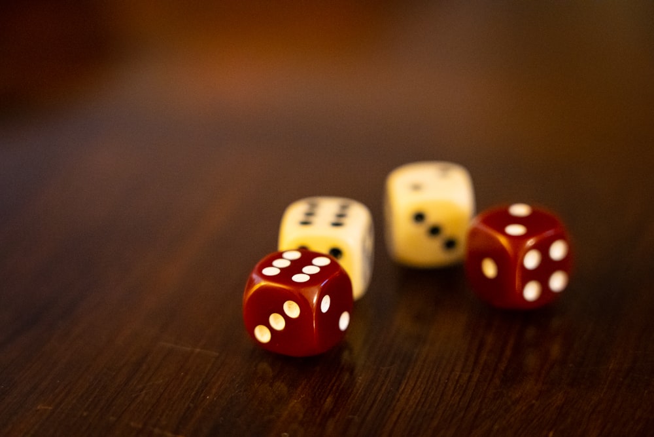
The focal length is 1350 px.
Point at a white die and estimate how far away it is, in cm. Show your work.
Position in the image: (428, 213)
Endpoints: (420, 266), (435, 161)
Size in pixels = sqrt((435 - 420)**2 + (266 - 161)**2) = 106 px
Actual size ~ 2.0 cm
Distance from the camera = focal length * actual size / size in pixels = 1350 * 2.0 / 106 = 25.5 cm
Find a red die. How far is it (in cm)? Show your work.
Position in the image: (297, 303)
Endpoints: (243, 317), (350, 288)
Size in pixels = sqrt((350 - 243)**2 + (317 - 288)**2) = 111 px
Actual size ~ 1.9 cm
Distance from the camera = focal length * actual size / size in pixels = 1350 * 1.9 / 111 = 23.1 cm
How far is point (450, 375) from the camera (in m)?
0.225
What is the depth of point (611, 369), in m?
0.225
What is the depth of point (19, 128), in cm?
33.4
